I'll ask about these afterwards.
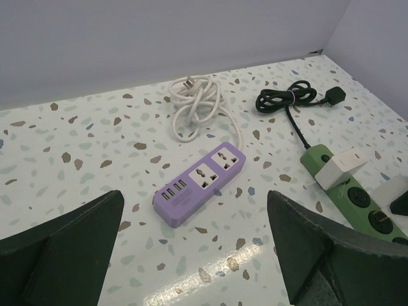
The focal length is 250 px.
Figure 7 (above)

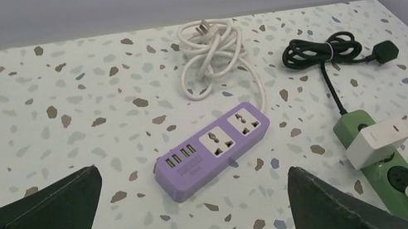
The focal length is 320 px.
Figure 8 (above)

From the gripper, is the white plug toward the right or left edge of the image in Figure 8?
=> Right
